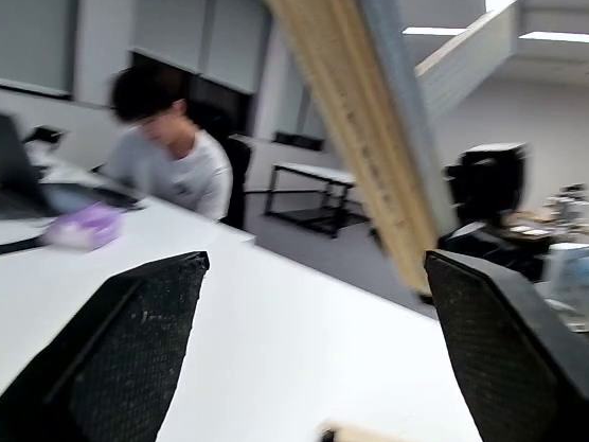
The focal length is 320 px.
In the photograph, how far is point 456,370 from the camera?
78mm

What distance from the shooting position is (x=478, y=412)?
0.217 feet

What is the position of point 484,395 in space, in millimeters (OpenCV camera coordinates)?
(39, 36, 64)

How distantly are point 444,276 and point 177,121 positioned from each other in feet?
3.39

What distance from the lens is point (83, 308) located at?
0.202ft

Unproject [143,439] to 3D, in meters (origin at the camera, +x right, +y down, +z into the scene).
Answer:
(-0.031, 0.045, 0.065)

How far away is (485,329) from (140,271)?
76 mm

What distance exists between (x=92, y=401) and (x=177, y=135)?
1.05m

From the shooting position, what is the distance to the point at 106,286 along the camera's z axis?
0.07 metres

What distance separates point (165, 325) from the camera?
75 millimetres

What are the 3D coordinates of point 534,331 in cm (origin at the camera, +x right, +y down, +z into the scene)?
(4.1, 1.9, 5.3)

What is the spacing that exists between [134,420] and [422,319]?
0.64m

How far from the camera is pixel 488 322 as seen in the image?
0.205 feet

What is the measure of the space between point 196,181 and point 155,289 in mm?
1054

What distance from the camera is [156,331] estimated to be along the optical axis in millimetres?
71

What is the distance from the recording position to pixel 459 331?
75 millimetres

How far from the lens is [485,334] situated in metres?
0.06
